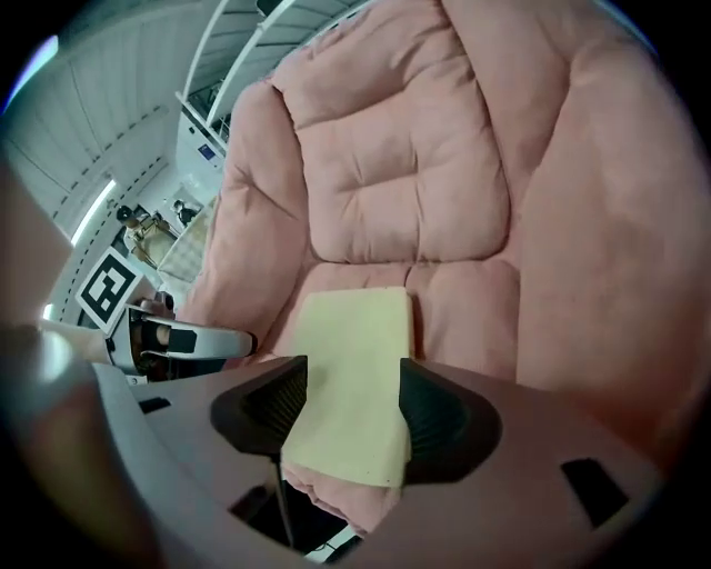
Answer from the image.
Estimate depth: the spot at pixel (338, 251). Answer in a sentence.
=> I'd say 31.3 centimetres.
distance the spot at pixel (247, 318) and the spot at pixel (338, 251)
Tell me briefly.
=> About 20.0 centimetres apart.
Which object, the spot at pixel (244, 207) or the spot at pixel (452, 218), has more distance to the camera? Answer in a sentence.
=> The spot at pixel (244, 207) is more distant.
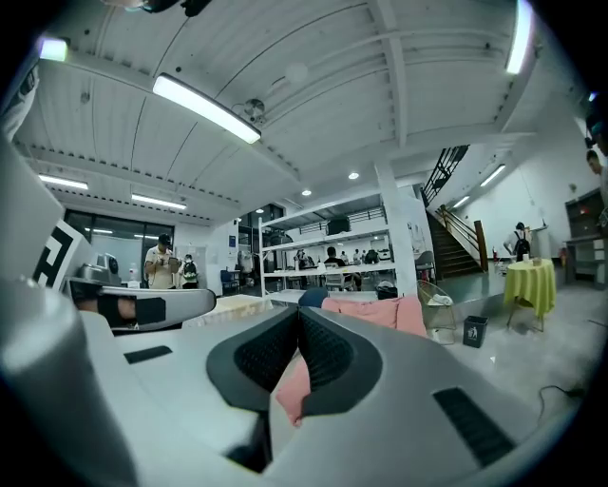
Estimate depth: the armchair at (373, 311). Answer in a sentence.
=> I'd say 77.6 centimetres.
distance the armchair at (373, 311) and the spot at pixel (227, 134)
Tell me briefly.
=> About 225.4 centimetres apart.
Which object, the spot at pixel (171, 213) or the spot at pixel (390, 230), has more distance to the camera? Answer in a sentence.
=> The spot at pixel (171, 213) is more distant.
